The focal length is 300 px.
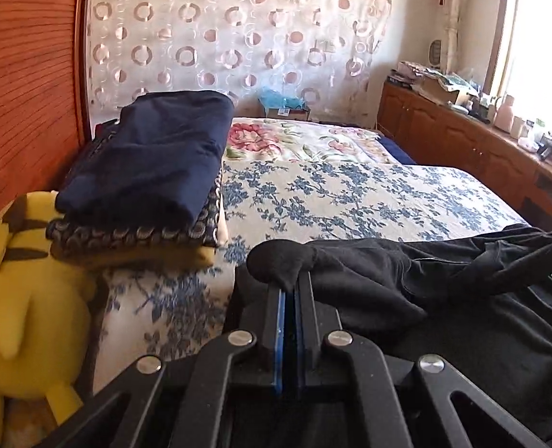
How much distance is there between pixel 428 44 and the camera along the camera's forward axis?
1.934m

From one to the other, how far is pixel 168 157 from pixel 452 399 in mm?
289

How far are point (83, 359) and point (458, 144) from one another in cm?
191.0

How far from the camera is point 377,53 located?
1.930 meters

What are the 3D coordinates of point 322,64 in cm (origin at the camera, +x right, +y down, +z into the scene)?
(34.0, -117.6, 193.3)

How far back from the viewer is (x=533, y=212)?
101.1cm

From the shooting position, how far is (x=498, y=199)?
0.491 metres

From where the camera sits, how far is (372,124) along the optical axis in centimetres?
230.6

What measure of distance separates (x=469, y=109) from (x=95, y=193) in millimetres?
2065

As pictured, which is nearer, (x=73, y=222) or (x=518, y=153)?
(x=73, y=222)

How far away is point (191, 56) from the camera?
1726 millimetres

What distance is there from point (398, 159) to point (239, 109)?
126.4 centimetres

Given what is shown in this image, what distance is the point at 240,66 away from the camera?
1857 mm

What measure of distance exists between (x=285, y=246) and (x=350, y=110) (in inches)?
91.97

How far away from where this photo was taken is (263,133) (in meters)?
1.296

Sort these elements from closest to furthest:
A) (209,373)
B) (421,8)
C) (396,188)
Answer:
(209,373)
(396,188)
(421,8)

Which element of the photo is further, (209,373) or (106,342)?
(106,342)

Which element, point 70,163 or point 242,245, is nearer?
point 242,245

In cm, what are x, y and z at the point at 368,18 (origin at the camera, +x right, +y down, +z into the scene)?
(68.1, -153.4, 173.0)

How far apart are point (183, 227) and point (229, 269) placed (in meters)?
0.070

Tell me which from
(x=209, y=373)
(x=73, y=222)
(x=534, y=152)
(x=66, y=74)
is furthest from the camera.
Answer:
(x=534, y=152)

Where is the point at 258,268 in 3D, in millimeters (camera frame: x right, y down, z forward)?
(-7, 18, 121)

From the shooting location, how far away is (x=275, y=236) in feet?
1.104
